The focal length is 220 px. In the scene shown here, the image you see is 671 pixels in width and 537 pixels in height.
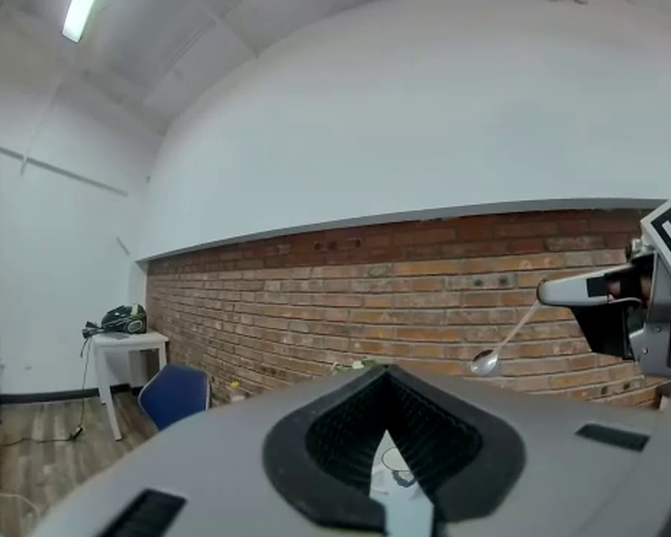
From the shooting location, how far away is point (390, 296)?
770mm

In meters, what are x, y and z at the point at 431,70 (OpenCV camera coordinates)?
(0.344, -0.799, 0.630)

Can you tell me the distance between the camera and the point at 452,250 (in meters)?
0.671

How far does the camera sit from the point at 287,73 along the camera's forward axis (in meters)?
1.081

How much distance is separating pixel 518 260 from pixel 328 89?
3.619 ft

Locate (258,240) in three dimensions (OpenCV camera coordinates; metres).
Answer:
(-0.407, -0.146, 1.154)

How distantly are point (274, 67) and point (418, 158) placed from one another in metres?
1.347

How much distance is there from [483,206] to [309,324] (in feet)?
2.606

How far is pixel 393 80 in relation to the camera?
709mm

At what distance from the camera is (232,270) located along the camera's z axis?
124.6cm

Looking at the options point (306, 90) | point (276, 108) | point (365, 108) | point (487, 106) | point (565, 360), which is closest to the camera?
point (565, 360)

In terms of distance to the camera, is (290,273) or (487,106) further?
(290,273)

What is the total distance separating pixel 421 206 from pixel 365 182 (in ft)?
0.710

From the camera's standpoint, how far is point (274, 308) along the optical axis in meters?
1.044

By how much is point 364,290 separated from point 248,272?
0.673 meters

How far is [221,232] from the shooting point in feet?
3.623

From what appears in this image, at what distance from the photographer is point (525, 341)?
519 millimetres

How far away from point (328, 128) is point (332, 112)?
90mm

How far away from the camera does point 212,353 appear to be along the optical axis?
1291 millimetres

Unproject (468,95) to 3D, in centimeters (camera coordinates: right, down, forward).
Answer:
(44.2, -62.1, 55.0)

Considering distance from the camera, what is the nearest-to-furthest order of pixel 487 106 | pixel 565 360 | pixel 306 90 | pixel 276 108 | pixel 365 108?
pixel 565 360 < pixel 487 106 < pixel 365 108 < pixel 306 90 < pixel 276 108

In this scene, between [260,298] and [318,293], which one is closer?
[318,293]

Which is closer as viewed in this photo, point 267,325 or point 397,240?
point 397,240
